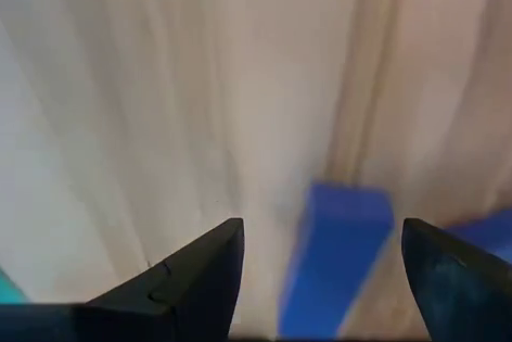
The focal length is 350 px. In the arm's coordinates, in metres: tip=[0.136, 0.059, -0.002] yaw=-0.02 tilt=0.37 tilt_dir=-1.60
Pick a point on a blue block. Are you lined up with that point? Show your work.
Blue block: pixel (333, 252)
Where the gripper would land: (326, 223)
Offset right in the image ≈ 0.003 m
Offset up in the image ≈ -0.014 m
Image right, in the arm's axes = (cos(yaw), sin(yaw)) = (cos(-0.02), sin(-0.02)) = (1.000, -0.020)
Image up, in the arm's axes = (-sin(yaw), cos(yaw)) = (0.020, 1.000)
Move = offset right × image right + offset up × image up = 0.003 × (1.000, -0.020) + (-0.014) × (0.020, 1.000) = (0.003, -0.014) m
Goal = tip + move = (0.136, 0.059) + (0.003, -0.014) = (0.139, 0.045) m
Length of the move = √(0.003² + (-0.014)²) = 0.014 m
Lined up (within 0.02 m)? 0.014 < 0.02, so yes
